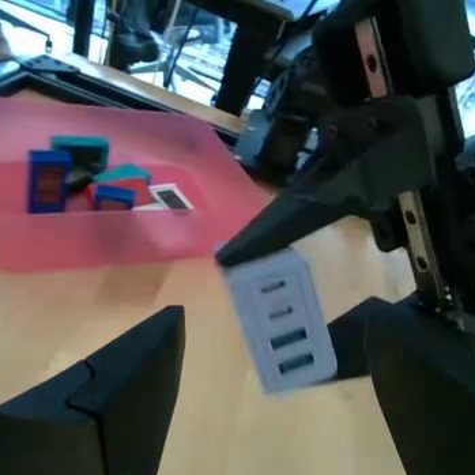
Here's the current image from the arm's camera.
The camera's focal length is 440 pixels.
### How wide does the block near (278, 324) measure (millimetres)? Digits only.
27

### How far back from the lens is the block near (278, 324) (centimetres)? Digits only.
14.5

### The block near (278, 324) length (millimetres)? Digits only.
46

